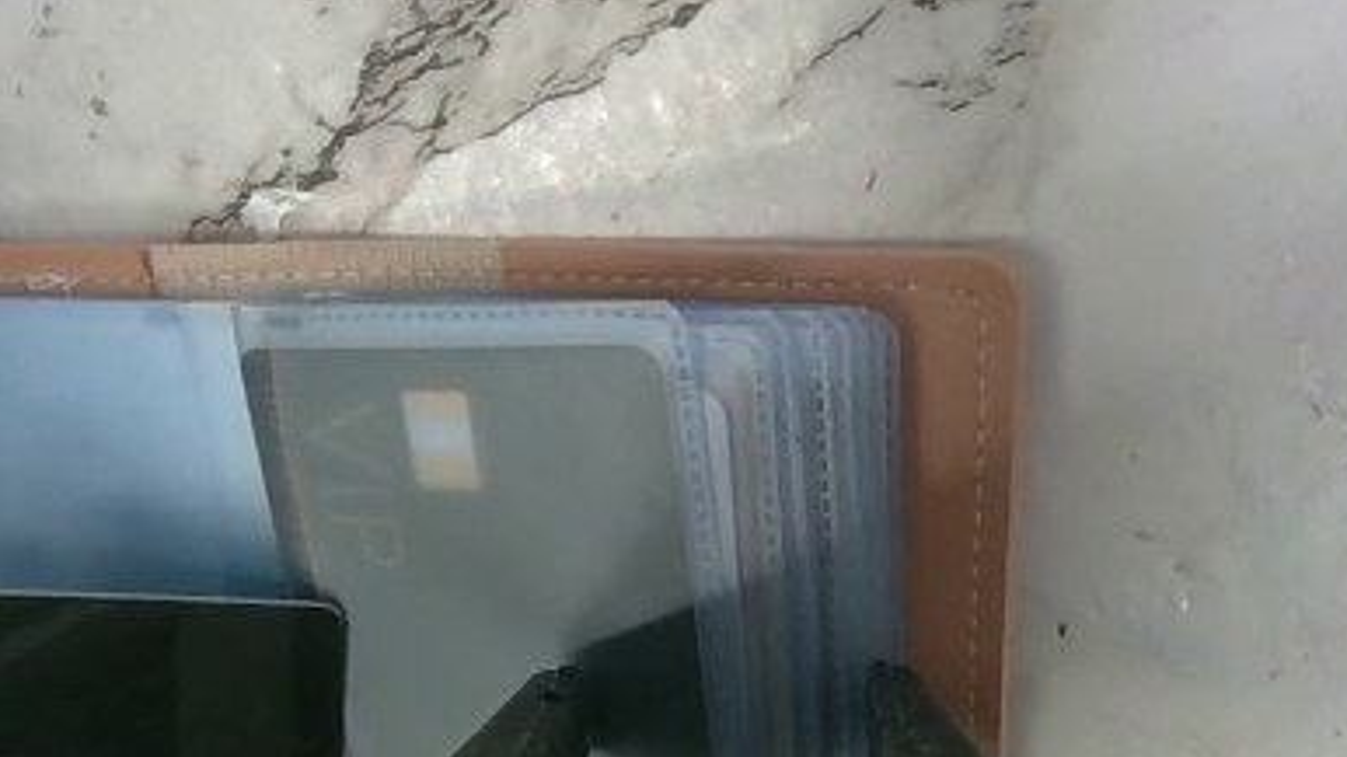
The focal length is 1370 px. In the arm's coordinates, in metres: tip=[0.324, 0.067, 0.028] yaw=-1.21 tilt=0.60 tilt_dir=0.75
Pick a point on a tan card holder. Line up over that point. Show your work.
Tan card holder: pixel (954, 301)
Going straight down, the gripper lands at: (735, 701)
Error right in the image: about 0.021 m
Error up in the image: about 0.042 m
Image right, in the arm's axes = (cos(yaw), sin(yaw)) = (cos(-1.21), sin(-1.21)) = (0.353, -0.936)
Image up, in the arm's axes = (-sin(yaw), cos(yaw)) = (0.936, 0.353)
Move = error right * image right + error up * image up = 0.021 * (0.353, -0.936) + 0.042 * (0.936, 0.353) = (0.047, -0.005) m
Goal = tip + move = (0.324, 0.067) + (0.047, -0.005) = (0.371, 0.062) m
Distance to move = sqrt(0.047^2 + (-0.005)^2) = 0.047 m
Lined up to begin with (within 0.02 m)? 0.047 >= 0.02, so no
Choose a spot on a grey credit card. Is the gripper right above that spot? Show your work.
Grey credit card: pixel (479, 497)
Going straight down, the gripper lands at: (735, 701)
Error right in the image: about -0.027 m
Error up in the image: about 0.023 m
Image right, in the arm's axes = (cos(yaw), sin(yaw)) = (cos(-1.21), sin(-1.21)) = (0.353, -0.936)
Image up, in the arm's axes = (-sin(yaw), cos(yaw)) = (0.936, 0.353)
Move = error right * image right + error up * image up = -0.027 * (0.353, -0.936) + 0.023 * (0.936, 0.353) = (0.012, 0.033) m
Goal = tip + move = (0.324, 0.067) + (0.012, 0.033) = (0.336, 0.100) m
Distance to move = sqrt(0.012^2 + 0.033^2) = 0.035 m
Lined up (within 0.02 m)? 0.035 >= 0.02, so no
